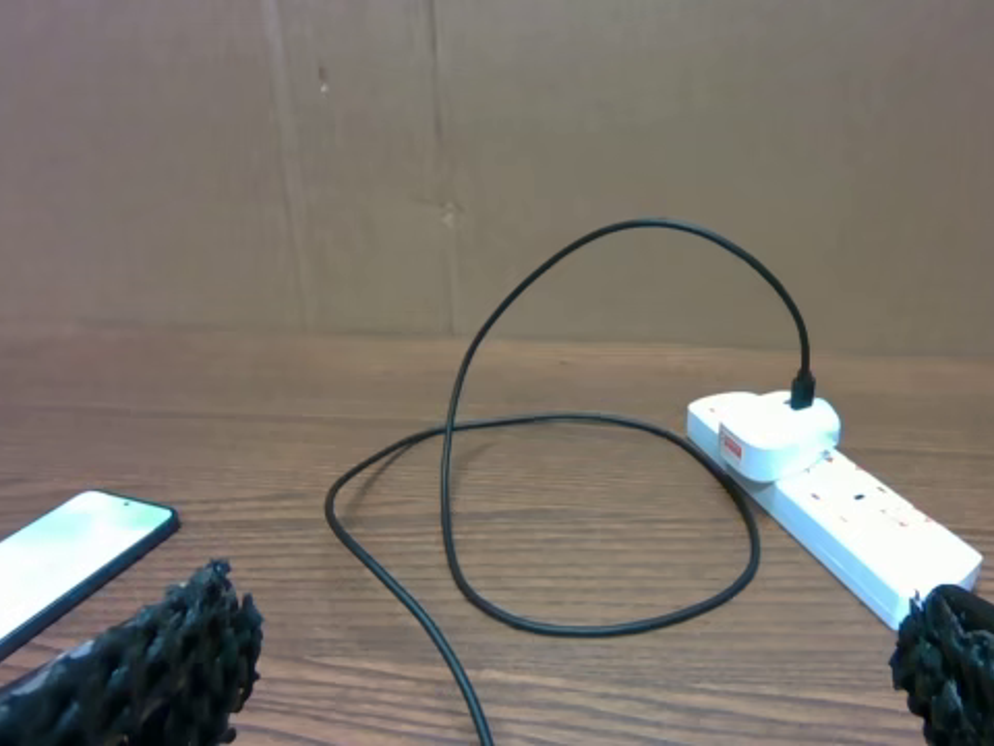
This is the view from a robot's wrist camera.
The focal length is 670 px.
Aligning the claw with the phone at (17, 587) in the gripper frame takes 11.5 in left and 6.6 in down.
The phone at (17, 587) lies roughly 15.2 in from the fingertips.
